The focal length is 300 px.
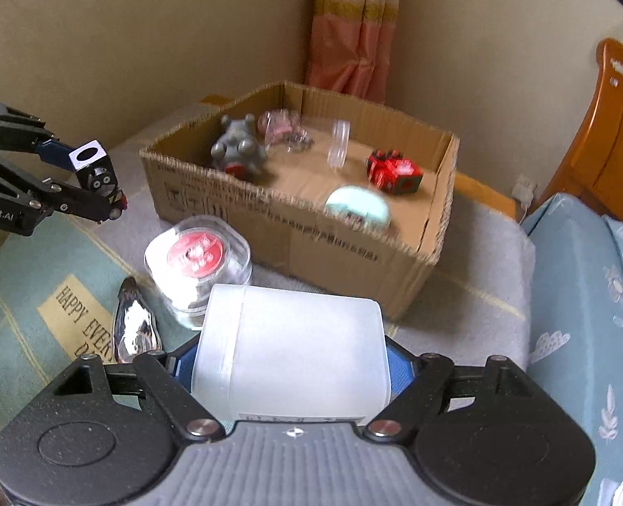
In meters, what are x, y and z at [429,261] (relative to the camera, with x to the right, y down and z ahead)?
(0.074, 0.005, 0.183)

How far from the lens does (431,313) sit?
0.832 ft

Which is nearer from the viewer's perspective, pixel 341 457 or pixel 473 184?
pixel 341 457

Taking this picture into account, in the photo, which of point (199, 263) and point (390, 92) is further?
point (390, 92)

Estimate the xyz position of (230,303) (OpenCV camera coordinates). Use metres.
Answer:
(-0.030, 0.019, 0.110)

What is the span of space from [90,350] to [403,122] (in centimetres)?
41.9

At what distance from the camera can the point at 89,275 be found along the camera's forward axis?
233mm

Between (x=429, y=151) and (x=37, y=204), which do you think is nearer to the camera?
(x=37, y=204)

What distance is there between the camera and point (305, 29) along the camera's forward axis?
75.4 cm

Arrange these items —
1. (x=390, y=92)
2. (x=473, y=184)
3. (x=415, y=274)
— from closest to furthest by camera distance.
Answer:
(x=415, y=274) < (x=473, y=184) < (x=390, y=92)

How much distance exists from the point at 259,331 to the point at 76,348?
197 mm

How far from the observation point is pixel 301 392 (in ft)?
0.310

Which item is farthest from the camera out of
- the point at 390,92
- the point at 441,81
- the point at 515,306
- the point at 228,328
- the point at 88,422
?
the point at 390,92

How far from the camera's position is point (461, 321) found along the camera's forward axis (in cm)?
25.2

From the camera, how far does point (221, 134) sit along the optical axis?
32.3cm

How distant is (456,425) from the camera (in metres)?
0.054

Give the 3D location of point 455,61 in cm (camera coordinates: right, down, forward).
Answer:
(51.2, -67.7, 84.5)

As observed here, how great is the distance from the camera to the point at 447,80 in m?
0.909

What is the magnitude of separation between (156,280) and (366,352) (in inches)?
6.39

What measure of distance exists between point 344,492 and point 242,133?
0.310 metres

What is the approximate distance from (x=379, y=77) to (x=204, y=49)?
55.1 cm

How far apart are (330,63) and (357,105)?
1.803 ft

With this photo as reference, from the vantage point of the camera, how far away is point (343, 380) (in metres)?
0.099
